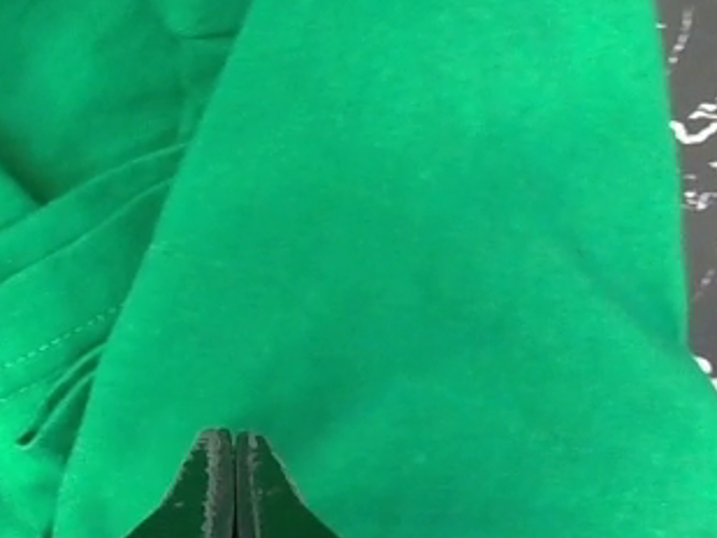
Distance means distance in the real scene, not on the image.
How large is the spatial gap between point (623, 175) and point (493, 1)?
46mm

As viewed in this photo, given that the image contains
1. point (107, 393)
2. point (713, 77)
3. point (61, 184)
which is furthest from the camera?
point (713, 77)

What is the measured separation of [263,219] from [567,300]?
2.39 inches

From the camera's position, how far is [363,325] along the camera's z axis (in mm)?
162

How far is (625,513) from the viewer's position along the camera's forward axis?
0.182m

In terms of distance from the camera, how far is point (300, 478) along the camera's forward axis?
0.517ft

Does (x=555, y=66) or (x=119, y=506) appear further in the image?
(x=555, y=66)

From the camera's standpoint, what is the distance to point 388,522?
0.538ft

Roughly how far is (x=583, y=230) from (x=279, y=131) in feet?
0.216

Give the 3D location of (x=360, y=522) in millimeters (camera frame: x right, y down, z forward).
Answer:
(0, 46, 162)

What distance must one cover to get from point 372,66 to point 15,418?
0.091m

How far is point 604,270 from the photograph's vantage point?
0.187 metres

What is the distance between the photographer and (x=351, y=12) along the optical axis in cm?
15.6

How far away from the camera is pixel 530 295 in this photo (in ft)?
0.567

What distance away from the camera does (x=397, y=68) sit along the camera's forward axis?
0.160m

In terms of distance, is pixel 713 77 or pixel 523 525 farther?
pixel 713 77

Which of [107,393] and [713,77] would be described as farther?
[713,77]

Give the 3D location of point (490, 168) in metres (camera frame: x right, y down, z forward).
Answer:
(0.023, -0.018, 0.170)

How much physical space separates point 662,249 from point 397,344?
0.066 m

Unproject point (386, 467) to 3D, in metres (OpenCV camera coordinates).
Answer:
(0.005, 0.036, 0.164)

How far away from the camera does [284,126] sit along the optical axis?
15.4 centimetres

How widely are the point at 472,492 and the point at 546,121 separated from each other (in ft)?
0.230

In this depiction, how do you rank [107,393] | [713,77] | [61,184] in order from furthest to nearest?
[713,77], [61,184], [107,393]
